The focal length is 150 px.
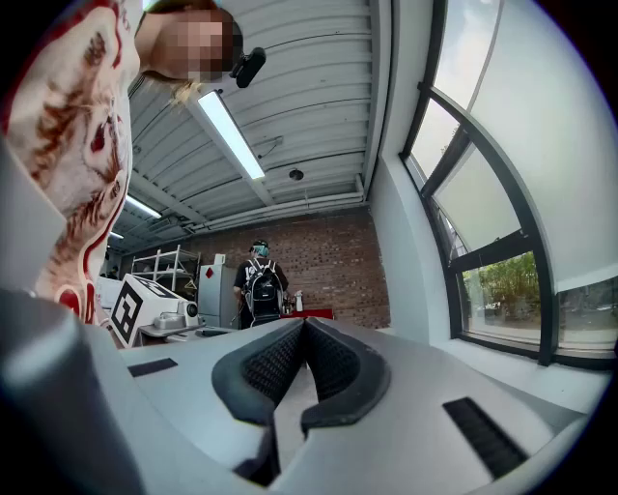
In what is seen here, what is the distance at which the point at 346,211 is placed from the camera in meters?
2.987

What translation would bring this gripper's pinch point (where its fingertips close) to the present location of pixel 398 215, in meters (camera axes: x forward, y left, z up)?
(1.575, -1.121, 0.435)

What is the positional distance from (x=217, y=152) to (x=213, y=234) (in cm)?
225.8

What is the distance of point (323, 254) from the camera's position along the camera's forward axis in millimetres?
2775

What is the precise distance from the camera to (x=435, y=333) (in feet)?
3.364

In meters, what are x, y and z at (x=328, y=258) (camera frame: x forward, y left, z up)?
(2.738, -0.329, -0.263)

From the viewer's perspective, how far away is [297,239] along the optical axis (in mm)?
2966

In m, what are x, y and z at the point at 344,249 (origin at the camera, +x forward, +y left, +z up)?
(2.740, -0.628, -0.098)

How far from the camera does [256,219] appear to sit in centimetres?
309.1

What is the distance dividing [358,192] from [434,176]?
1.419 metres

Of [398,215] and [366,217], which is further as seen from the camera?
[366,217]

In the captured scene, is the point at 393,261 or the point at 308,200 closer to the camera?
the point at 393,261

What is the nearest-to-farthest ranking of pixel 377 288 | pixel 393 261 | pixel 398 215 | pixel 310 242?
1. pixel 398 215
2. pixel 393 261
3. pixel 377 288
4. pixel 310 242

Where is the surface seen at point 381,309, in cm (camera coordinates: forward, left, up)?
(230.2, -124.9, -115.6)

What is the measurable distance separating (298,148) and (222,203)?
2.184 m

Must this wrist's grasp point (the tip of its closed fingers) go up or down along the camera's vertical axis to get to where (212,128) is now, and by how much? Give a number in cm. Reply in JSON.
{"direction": "up", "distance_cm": 134.2}

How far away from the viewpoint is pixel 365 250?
2664 millimetres

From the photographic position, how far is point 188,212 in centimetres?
289.6

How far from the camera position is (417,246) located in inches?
52.61

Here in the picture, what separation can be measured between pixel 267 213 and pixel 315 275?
5.207ft

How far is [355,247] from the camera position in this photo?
2.713m

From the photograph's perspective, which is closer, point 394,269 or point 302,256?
point 394,269

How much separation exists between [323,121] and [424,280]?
7.442 feet

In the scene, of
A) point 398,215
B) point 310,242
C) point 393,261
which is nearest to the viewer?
point 398,215

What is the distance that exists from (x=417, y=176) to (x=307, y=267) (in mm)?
2316

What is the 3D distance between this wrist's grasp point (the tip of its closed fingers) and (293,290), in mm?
2693

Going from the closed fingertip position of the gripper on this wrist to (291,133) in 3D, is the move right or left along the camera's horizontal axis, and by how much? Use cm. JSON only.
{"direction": "left", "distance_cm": 28.0}
